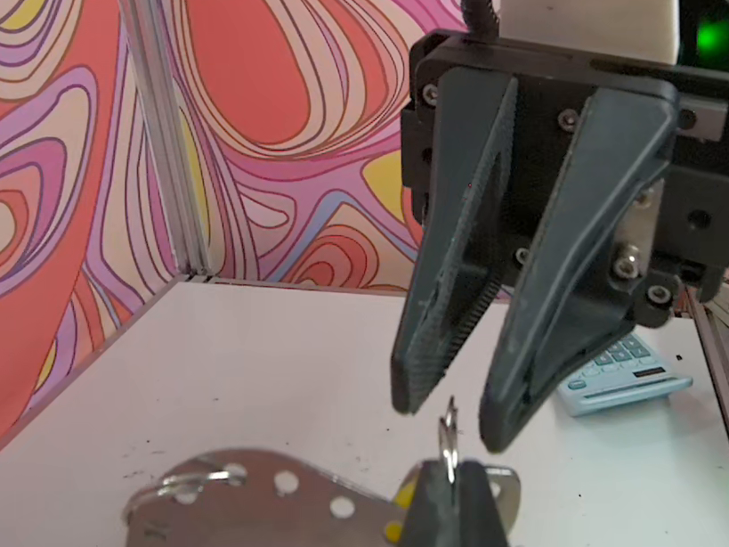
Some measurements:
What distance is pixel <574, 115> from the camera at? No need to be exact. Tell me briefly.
Somewhere near 15 centimeters.
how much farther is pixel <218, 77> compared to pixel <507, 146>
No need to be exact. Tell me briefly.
by 68 centimeters
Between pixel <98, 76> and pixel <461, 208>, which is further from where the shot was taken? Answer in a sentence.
I think pixel <98, 76>.
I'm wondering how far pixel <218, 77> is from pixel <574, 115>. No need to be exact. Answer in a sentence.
It's about 77 centimeters.
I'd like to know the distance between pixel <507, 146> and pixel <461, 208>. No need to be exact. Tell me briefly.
Around 4 centimeters, point to point.
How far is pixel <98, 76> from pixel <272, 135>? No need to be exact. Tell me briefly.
~23 centimeters
